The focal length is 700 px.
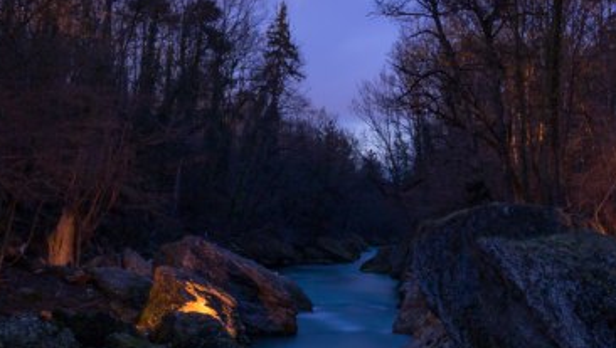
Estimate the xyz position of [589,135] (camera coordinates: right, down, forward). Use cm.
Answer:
(884, -116, 2299)

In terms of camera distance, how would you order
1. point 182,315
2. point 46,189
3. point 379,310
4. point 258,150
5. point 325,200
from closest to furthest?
point 182,315
point 46,189
point 379,310
point 258,150
point 325,200

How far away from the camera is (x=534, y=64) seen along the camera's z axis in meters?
21.2

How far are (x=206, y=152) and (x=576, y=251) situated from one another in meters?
29.5

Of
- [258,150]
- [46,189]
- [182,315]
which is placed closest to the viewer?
[182,315]

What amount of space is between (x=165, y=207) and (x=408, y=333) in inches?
611

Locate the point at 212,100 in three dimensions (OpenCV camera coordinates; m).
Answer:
(-4.97, -3.78, 36.81)

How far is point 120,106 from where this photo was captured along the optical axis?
18309 mm

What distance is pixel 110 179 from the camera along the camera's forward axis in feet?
58.6

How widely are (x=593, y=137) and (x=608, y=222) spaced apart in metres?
3.79

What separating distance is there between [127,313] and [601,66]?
17.1m

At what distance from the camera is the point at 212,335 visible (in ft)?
41.4

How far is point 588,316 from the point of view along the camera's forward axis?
5904 mm

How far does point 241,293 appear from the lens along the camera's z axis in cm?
1612

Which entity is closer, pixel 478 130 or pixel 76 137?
pixel 76 137

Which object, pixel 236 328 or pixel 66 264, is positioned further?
pixel 66 264

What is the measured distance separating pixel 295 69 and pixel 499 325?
121 feet

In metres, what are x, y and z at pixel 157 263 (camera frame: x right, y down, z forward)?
(-4.49, 2.66, 20.56)

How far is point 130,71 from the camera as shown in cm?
2721

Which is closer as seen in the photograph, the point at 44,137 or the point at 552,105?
the point at 44,137

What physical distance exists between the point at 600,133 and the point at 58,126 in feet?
51.0

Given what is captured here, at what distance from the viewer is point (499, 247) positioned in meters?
6.99

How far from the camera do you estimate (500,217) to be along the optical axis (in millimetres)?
9442
